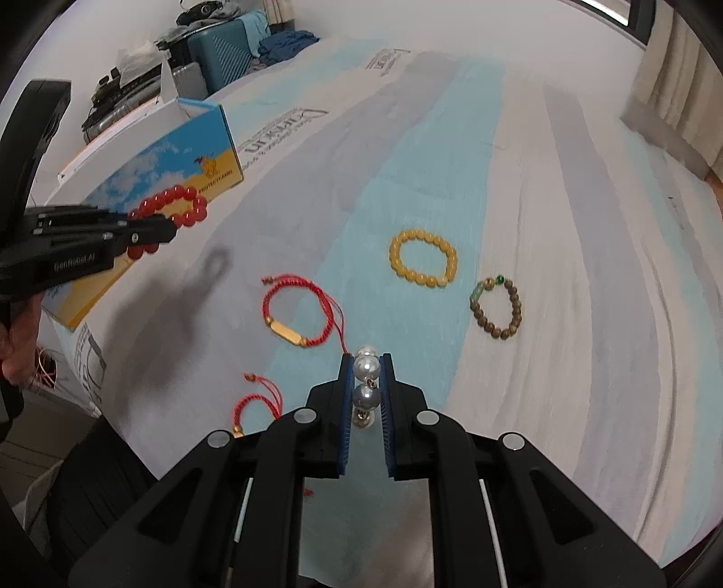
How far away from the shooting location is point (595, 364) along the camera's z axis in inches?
8.00

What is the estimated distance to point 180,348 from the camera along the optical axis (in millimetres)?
215

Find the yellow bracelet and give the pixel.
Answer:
[422, 264]

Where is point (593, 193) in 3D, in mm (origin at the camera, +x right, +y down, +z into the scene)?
(418, -189, 367)

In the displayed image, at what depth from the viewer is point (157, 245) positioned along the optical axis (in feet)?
0.520

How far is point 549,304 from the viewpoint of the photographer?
239mm

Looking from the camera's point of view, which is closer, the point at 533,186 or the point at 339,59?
the point at 533,186

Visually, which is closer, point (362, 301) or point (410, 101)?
point (362, 301)

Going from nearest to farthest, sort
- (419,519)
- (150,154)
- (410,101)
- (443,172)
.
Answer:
(419,519) → (150,154) → (443,172) → (410,101)

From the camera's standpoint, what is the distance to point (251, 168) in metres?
0.354

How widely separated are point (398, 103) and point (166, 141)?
0.472m

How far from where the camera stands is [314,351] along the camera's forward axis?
0.221m

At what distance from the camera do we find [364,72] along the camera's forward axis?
628 millimetres

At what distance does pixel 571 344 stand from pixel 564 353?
0.016 meters

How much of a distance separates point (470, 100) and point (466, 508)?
748 millimetres

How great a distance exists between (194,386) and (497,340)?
268mm

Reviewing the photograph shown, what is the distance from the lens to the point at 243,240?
10.98 inches

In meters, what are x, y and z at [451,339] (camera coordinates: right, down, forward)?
(0.069, 0.037, 0.224)
